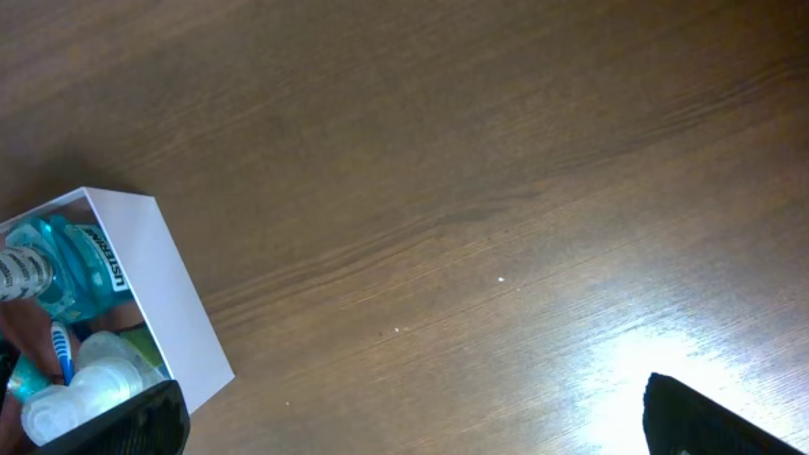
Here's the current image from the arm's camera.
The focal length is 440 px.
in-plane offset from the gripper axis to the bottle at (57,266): left 223 mm / down 61 mm
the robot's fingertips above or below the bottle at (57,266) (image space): below
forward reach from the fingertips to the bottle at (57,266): 180 mm
